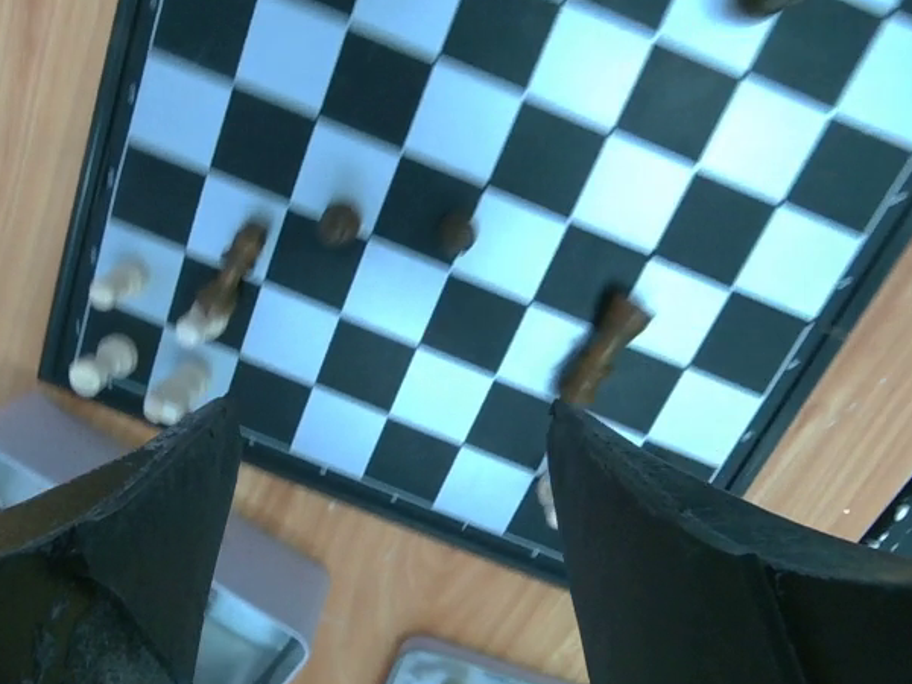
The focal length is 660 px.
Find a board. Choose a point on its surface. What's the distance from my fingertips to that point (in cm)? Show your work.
Where the fingertips would meet: at (393, 413), depth ≈ 14.9 cm
Board: at (684, 154), depth ≈ 24.7 cm
Ahead = object depth - fingertip depth = 24.7 - 14.9 = 9.8 cm
Right of the fingertips ≈ 10.9 cm
Down from the fingertips ≈ -8.6 cm
Distance = √(ahead² + right² + down²) = √(9.8² + 10.9² + (-8.6)²) = 17.0 cm
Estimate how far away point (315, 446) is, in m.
0.30
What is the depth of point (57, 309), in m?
0.29
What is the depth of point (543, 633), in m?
0.35
